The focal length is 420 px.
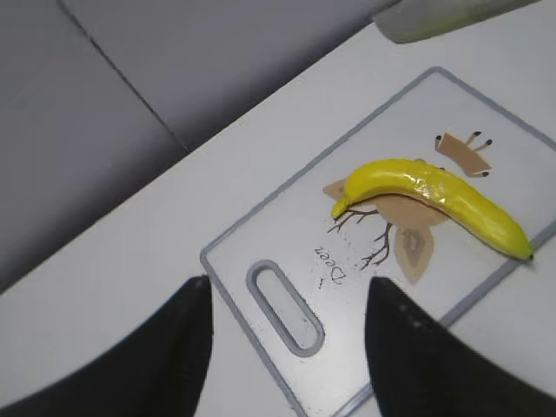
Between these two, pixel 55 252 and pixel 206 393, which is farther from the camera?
pixel 55 252

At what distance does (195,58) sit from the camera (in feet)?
1.650

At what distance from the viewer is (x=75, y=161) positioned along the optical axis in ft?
1.697

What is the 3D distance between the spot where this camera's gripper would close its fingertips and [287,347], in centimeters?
32.4

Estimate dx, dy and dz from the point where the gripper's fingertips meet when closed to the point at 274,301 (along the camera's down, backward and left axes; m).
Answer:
(0.079, -0.327, 0.008)

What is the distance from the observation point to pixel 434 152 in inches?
18.19

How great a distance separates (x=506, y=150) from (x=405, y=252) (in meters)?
0.149

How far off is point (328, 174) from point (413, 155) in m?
0.094

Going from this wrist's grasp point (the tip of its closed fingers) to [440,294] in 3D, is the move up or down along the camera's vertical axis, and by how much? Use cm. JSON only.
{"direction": "down", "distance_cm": 6.0}

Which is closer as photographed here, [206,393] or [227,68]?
[206,393]

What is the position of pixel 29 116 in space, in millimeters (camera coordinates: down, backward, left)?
(-82, -445, 260)

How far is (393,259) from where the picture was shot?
0.426 m

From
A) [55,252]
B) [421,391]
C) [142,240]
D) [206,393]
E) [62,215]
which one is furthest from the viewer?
[55,252]

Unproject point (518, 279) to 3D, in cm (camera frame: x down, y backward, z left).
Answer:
(7.6, -39.3, -21.7)

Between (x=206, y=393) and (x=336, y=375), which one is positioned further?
(x=206, y=393)

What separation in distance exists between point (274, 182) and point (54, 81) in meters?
0.253

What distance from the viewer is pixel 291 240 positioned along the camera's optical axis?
1.531ft

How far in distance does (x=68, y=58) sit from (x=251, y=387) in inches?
14.58

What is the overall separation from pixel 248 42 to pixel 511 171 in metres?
0.331

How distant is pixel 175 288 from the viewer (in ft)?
1.611

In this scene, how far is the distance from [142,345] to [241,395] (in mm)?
379

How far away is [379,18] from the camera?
574 millimetres

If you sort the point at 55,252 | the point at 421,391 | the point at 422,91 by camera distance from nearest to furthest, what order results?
the point at 421,391 → the point at 422,91 → the point at 55,252

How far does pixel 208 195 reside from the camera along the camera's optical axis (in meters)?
0.531

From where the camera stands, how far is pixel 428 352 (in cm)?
8.1

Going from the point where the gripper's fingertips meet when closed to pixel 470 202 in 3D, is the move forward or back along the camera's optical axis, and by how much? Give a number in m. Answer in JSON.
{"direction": "forward", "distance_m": 0.274}

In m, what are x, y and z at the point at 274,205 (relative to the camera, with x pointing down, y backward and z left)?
(0.011, -0.492, 0.006)
